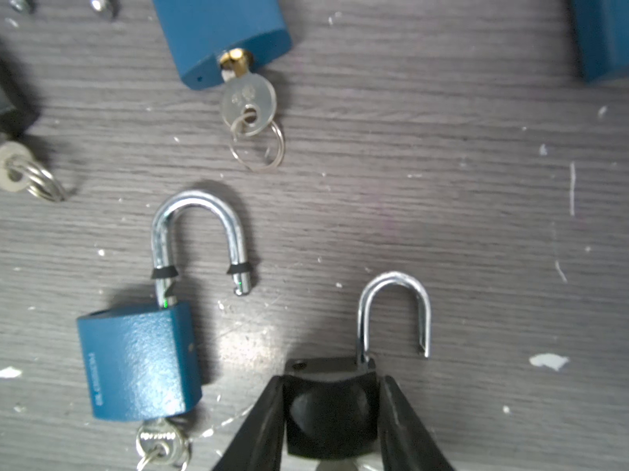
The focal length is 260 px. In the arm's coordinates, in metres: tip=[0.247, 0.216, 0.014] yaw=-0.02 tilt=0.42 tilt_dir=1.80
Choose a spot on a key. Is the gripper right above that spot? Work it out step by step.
Key: pixel (160, 439)
Spot straight below the gripper: (330, 389)
Error right in the picture ≈ -0.062 m
Error up in the picture ≈ -0.019 m
Picture right, in the arm's axes = (cos(yaw), sin(yaw)) = (cos(-0.02), sin(-0.02)) = (1.000, -0.020)
Picture up, in the arm's axes = (-sin(yaw), cos(yaw)) = (0.020, 1.000)
Move = error right × picture right + error up × picture up = -0.062 × (1.000, -0.020) + (-0.019) × (0.020, 1.000) = (-0.062, -0.018) m
Goal = tip + move = (0.247, 0.216) + (-0.062, -0.018) = (0.185, 0.198) m
Distance to move = √((-0.062)² + (-0.018)²) = 0.065 m
Lined up (within 0.02 m)? 0.065 ≥ 0.02, so no
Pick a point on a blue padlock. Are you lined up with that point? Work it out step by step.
Blue padlock: pixel (207, 26)
Spot straight below the gripper: (330, 389)
Error right in the picture ≈ -0.035 m
Error up in the picture ≈ 0.111 m
Picture right, in the arm's axes = (cos(yaw), sin(yaw)) = (cos(-0.02), sin(-0.02)) = (1.000, -0.020)
Picture up, in the arm's axes = (-sin(yaw), cos(yaw)) = (0.020, 1.000)
Move = error right × picture right + error up × picture up = -0.035 × (1.000, -0.020) + 0.111 × (0.020, 1.000) = (-0.033, 0.112) m
Goal = tip + move = (0.247, 0.216) + (-0.033, 0.112) = (0.214, 0.328) m
Distance to move = √((-0.033)² + 0.112²) = 0.117 m
Lined up (within 0.02 m)? 0.117 ≥ 0.02, so no
